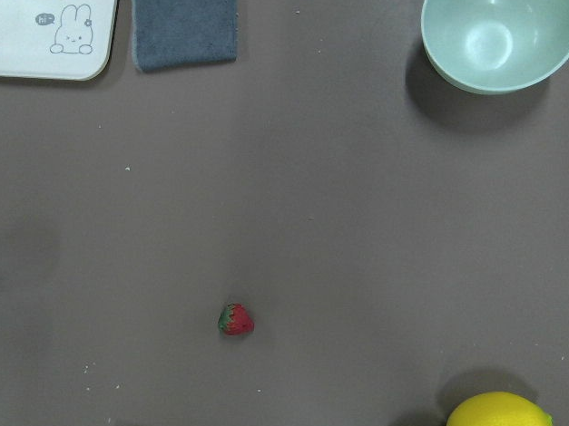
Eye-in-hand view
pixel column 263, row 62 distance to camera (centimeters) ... 46.7
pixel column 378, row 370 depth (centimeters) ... 41.9
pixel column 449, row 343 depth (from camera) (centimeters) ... 40.8
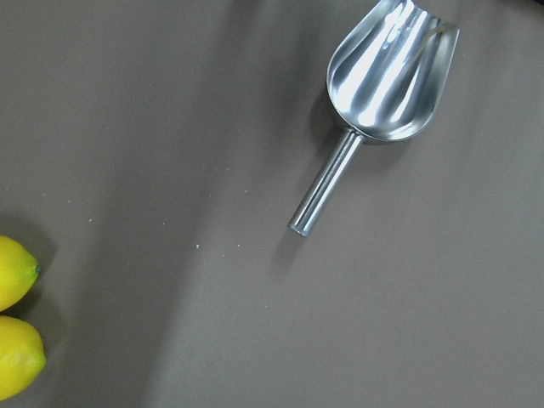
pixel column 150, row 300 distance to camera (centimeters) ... 35.7
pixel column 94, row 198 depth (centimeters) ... 35.2
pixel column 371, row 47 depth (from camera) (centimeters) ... 33.6
